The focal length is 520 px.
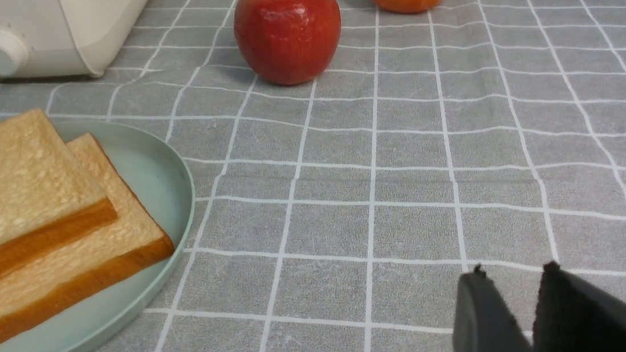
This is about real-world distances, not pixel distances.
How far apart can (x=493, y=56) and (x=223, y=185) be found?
0.251 m

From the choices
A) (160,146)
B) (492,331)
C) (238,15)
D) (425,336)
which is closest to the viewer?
(492,331)

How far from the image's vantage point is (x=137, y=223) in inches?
10.96

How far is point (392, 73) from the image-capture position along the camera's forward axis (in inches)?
16.40

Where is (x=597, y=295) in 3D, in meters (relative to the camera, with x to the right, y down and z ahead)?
(0.053, 0.022, 0.096)

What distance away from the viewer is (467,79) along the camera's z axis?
404mm

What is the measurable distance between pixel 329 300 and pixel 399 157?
0.397 feet

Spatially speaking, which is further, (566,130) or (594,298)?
(566,130)

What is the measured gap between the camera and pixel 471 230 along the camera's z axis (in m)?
0.283

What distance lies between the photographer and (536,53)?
1.406 feet

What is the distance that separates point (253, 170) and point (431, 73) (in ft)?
0.567

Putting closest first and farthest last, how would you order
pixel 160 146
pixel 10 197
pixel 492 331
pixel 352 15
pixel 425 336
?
pixel 492 331
pixel 425 336
pixel 10 197
pixel 160 146
pixel 352 15

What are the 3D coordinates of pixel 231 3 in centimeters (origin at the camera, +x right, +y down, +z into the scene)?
(-8.3, -17.6, 53.2)

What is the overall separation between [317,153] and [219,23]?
223 mm

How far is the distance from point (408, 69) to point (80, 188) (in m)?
0.264

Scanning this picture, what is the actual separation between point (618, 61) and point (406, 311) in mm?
301

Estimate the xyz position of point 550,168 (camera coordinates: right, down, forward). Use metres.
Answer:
(0.145, -0.005, 0.318)

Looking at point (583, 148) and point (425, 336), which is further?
point (583, 148)

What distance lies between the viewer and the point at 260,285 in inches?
10.40

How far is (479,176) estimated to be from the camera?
1.048ft

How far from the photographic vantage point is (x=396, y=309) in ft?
0.817

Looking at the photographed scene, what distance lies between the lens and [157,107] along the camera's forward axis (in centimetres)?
38.0

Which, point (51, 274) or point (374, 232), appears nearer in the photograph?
point (51, 274)
